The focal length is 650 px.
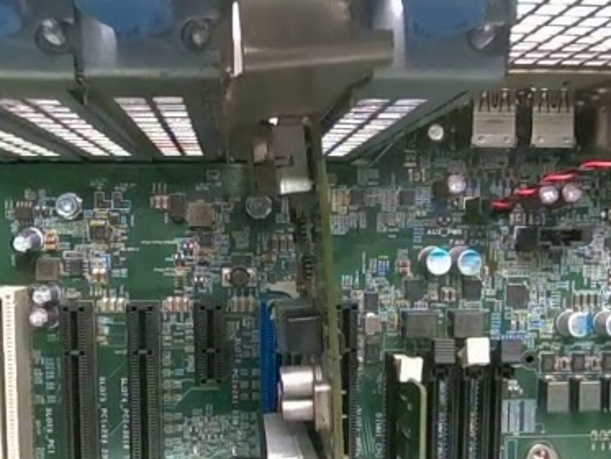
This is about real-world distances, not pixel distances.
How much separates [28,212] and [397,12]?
14.3cm

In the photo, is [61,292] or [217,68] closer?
[217,68]

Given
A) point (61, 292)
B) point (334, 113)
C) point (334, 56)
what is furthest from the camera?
point (61, 292)

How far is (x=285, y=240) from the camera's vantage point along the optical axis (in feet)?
0.669

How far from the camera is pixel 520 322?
0.692ft

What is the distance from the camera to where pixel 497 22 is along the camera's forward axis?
0.316 feet

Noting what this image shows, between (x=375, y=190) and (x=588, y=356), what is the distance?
89 millimetres

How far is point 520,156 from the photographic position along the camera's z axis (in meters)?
0.210

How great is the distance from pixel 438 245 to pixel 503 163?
0.108 feet

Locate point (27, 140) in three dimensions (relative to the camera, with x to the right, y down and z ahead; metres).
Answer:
(-0.067, -0.021, 0.153)

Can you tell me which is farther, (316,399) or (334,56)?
(316,399)

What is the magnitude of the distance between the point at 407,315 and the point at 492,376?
33mm

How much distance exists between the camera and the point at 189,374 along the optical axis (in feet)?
0.654

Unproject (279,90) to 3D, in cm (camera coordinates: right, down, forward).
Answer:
(-0.4, -2.2, 10.3)

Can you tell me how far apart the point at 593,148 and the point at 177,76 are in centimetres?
14.3

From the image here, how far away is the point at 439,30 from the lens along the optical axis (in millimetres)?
91

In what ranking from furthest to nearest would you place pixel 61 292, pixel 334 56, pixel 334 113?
pixel 61 292 > pixel 334 113 > pixel 334 56

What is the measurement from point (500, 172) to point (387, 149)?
0.037 m

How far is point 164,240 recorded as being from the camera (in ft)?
0.655

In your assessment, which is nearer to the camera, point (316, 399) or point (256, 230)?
point (316, 399)

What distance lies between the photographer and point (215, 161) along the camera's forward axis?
0.199 meters

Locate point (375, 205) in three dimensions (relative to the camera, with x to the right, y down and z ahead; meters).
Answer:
(0.022, -0.007, 0.207)

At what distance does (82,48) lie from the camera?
0.300ft
